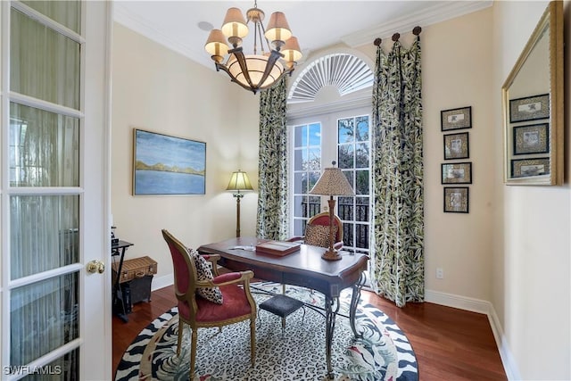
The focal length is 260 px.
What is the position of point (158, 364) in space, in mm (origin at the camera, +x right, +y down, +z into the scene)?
(-944, 1292, 1964)

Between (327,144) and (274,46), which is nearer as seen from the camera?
(274,46)

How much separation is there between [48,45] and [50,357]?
1.27m

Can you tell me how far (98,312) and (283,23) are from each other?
6.81ft

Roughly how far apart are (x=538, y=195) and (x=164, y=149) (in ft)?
11.9

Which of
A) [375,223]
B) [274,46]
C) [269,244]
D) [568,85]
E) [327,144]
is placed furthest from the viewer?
[327,144]

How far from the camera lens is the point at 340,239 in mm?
2916

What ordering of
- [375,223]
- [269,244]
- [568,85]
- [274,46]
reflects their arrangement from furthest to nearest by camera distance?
1. [375,223]
2. [269,244]
3. [274,46]
4. [568,85]

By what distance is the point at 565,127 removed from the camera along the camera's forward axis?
3.64 feet

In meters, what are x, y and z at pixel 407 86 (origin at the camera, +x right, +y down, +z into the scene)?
(1.40, -1.20, 3.04)

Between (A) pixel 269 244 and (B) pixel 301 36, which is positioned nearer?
(A) pixel 269 244

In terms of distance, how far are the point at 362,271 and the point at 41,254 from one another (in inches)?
80.5

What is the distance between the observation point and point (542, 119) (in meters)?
1.30

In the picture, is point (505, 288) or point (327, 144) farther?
point (327, 144)

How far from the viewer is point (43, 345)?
1063mm

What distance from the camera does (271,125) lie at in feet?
13.4

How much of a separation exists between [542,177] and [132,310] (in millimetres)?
3534

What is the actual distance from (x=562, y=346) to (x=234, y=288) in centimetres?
194

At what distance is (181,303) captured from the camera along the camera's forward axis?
1970 millimetres

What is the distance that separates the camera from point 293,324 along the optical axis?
8.40 ft

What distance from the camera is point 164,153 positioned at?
3473 mm

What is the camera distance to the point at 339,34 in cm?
346

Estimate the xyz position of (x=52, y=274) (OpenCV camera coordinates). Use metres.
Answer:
(-0.94, 0.34, 1.06)
